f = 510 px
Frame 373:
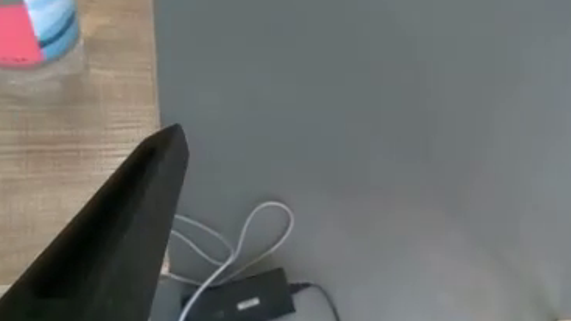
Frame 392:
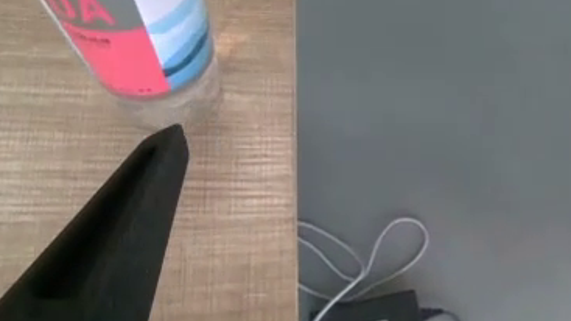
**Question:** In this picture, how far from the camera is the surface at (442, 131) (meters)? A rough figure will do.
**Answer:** The camera is 1.06m from the surface at (442, 131).

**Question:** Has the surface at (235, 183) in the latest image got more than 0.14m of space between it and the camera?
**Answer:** Yes

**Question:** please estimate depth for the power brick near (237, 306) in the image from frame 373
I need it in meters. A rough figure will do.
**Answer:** Roughly 0.99m from the viewpoint.

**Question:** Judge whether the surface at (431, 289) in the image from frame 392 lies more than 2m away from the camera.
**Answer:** No

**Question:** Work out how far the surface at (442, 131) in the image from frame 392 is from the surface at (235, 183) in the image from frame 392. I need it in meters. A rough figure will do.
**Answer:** Somewhere around 0.87m.

